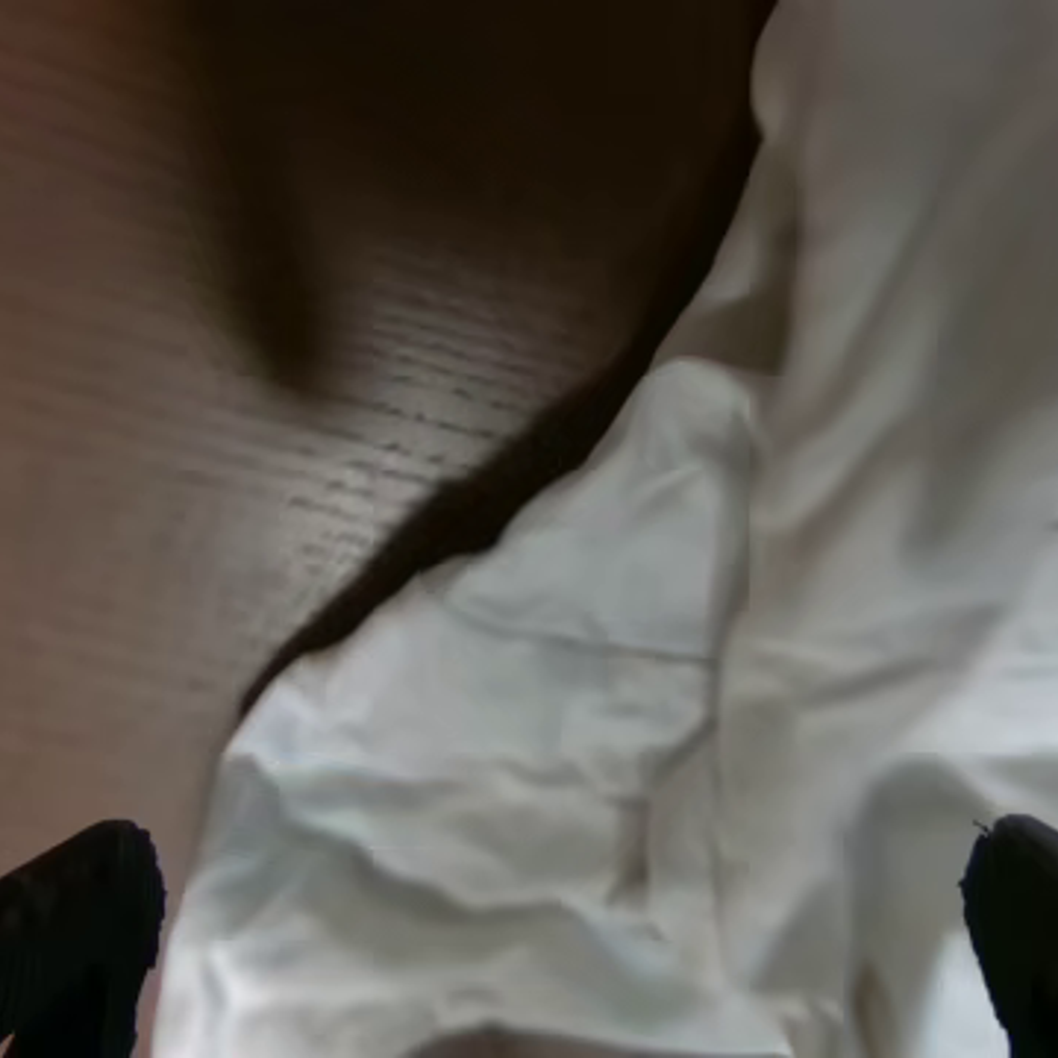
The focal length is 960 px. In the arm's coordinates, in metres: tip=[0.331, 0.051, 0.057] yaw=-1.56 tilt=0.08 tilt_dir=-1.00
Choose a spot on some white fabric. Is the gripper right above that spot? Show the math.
White fabric: pixel (936, 583)
Where the gripper would land: (539, 627)
Offset right in the picture: about 0.047 m
Offset up in the picture: about 0.017 m
Picture right, in the arm's axes = (cos(yaw), sin(yaw)) = (cos(-1.56), sin(-1.56)) = (0.011, -1.000)
Picture up, in the arm's axes = (-sin(yaw), cos(yaw)) = (1.000, 0.011)
Move = offset right * picture right + offset up * picture up = 0.047 * (0.011, -1.000) + 0.017 * (1.000, 0.011) = (0.018, -0.047) m
Goal = tip + move = (0.331, 0.051) + (0.018, -0.047) = (0.349, 0.004) m
Distance to move = sqrt(0.018^2 + (-0.047)^2) = 0.050 m
Lined up (within 0.02 m)? 0.050 >= 0.02, so no
